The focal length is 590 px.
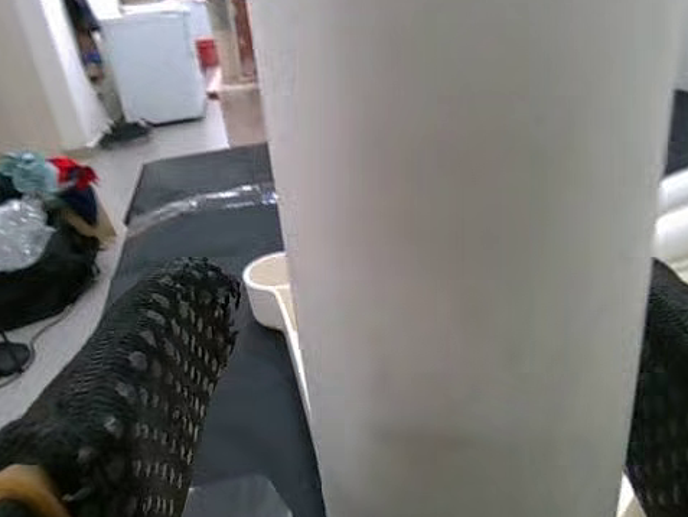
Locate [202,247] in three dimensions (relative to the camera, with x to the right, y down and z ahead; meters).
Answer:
(-0.135, -0.011, 0.566)

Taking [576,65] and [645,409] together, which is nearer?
[576,65]

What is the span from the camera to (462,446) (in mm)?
63

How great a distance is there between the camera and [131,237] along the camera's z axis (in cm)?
60.9

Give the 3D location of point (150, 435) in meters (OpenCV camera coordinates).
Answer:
(-0.021, 0.020, 0.066)

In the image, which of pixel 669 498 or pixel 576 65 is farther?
pixel 669 498

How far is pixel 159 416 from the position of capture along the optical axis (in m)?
0.068

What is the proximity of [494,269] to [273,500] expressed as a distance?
0.875ft

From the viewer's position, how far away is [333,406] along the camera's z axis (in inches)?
2.72

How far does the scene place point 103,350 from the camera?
6.8cm

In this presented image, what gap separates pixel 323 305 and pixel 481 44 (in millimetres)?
32

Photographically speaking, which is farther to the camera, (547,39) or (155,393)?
(155,393)

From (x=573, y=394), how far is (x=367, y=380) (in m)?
0.022

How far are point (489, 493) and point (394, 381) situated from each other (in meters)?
0.016

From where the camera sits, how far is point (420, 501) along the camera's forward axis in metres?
0.068

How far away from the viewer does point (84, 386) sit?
62 millimetres

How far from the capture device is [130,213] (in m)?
0.675

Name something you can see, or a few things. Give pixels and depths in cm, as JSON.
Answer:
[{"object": "leg", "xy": [460, 200], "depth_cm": 5.4}]
